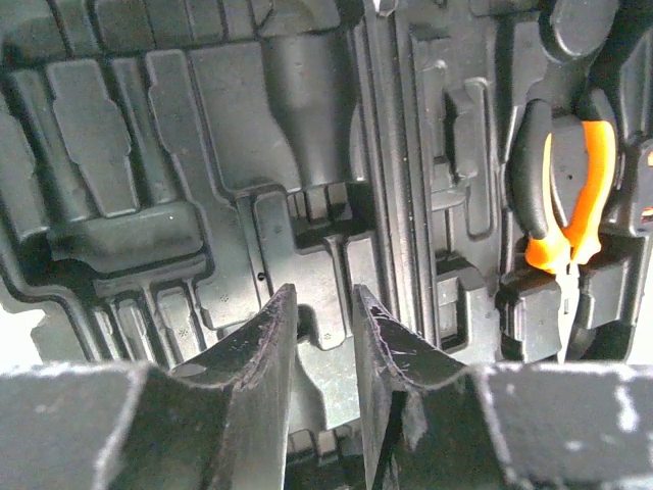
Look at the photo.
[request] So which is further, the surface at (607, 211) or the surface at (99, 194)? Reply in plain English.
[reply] Looks like the surface at (607, 211).
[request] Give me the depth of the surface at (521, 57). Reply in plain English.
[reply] The surface at (521, 57) sits about 183 mm away.
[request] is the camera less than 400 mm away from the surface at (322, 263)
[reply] Yes.
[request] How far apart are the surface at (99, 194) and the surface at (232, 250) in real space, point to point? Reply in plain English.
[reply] Around 54 mm.
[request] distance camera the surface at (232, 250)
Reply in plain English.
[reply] Looks like 166 mm.
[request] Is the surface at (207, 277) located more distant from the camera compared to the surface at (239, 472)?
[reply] Yes.
